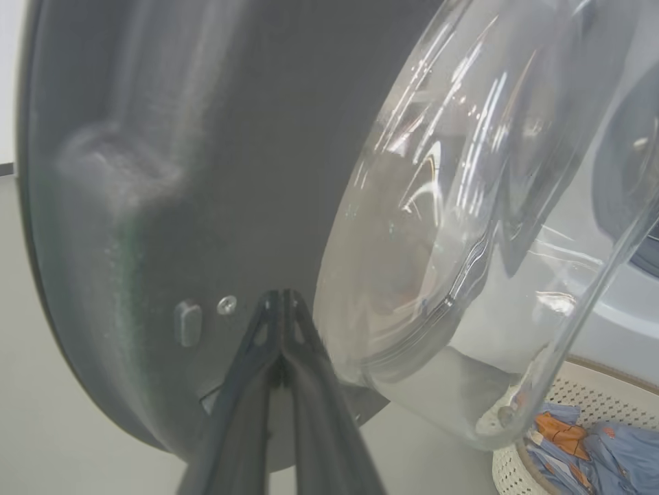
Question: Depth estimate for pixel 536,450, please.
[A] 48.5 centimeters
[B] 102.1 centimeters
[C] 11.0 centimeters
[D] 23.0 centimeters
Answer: A

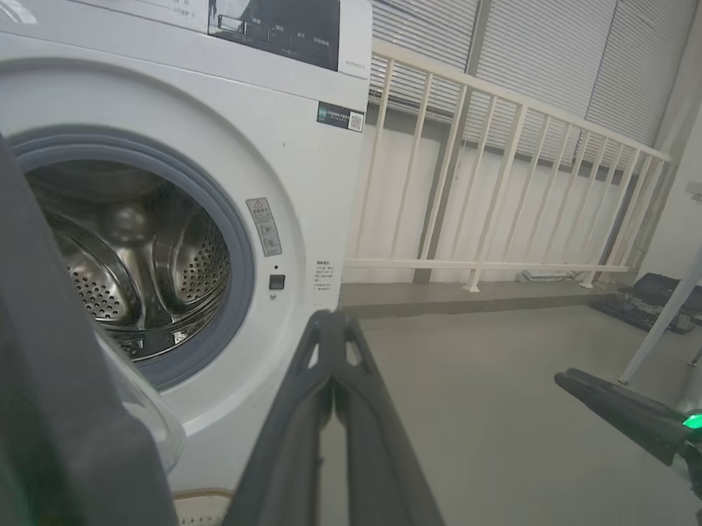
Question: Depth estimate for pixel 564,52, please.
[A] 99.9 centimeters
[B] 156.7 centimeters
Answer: B

